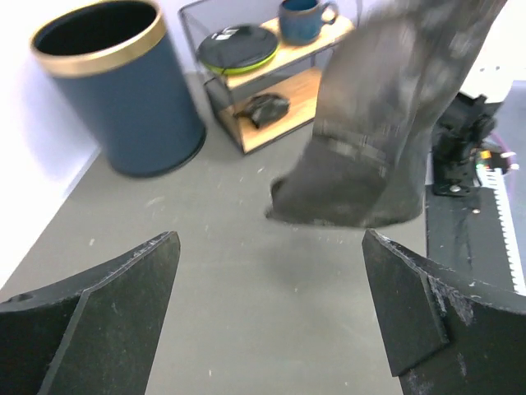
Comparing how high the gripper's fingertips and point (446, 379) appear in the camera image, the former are higher.
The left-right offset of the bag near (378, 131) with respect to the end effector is 7.0 cm right.
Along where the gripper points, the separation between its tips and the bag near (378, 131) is 8.4 cm.
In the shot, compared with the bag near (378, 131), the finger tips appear lower.
